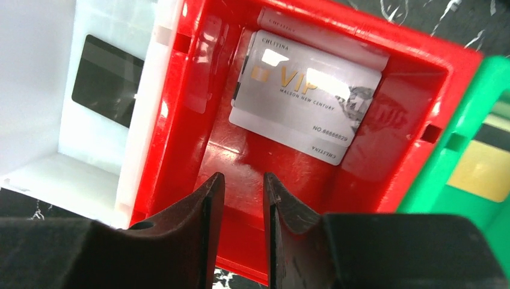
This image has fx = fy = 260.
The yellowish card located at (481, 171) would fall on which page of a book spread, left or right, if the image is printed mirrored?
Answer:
Left
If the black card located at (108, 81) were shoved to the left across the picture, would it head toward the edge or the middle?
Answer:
The edge
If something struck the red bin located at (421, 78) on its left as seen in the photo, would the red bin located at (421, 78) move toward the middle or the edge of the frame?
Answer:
The edge
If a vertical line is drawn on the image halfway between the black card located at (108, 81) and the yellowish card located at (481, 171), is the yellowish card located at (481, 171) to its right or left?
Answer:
Right
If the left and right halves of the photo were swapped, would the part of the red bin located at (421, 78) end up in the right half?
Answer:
No
